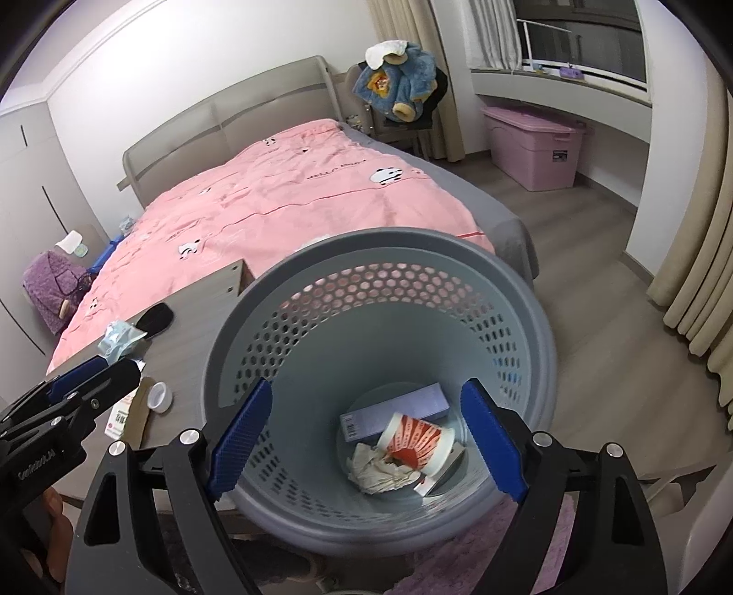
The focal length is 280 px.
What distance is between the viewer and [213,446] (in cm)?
6.7

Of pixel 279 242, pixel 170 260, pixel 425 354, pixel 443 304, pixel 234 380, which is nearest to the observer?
pixel 234 380

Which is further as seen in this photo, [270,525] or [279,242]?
[279,242]

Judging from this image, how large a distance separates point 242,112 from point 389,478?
93.70 inches

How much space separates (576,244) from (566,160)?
67.5 cm

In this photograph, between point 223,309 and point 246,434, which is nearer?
point 246,434

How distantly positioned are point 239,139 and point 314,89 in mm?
706

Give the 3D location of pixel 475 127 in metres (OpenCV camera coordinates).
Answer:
(0.839, -1.386, 1.739)

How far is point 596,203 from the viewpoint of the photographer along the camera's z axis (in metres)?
1.242

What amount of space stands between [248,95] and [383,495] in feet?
8.029

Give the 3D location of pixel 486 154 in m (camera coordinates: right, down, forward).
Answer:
(0.973, -1.240, 1.905)

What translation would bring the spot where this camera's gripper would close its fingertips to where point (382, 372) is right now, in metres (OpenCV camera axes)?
(0.022, 0.060, 0.274)

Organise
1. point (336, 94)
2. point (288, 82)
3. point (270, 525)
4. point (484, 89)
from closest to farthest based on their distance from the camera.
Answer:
point (270, 525) < point (484, 89) < point (288, 82) < point (336, 94)

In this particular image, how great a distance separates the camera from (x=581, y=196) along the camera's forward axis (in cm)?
132.3

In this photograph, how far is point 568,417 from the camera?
61.4 cm

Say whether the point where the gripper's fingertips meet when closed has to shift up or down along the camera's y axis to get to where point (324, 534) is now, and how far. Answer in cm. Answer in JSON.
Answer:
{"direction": "down", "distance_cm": 7.9}

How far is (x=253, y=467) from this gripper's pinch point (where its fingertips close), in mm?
121

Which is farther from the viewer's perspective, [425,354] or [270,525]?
[425,354]

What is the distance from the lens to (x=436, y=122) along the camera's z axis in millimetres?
1659

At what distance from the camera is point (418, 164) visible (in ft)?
2.694

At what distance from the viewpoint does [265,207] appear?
0.585 m

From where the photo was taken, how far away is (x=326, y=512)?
6.34 inches

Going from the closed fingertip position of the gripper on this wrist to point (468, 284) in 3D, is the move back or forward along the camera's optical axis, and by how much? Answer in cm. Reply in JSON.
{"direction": "forward", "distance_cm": 10.9}

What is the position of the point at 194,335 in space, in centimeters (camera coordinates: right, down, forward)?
(-19.6, 3.3, 27.6)

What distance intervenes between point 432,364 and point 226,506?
0.297 m

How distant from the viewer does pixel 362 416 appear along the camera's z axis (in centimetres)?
37.5

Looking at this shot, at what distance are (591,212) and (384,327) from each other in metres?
1.663
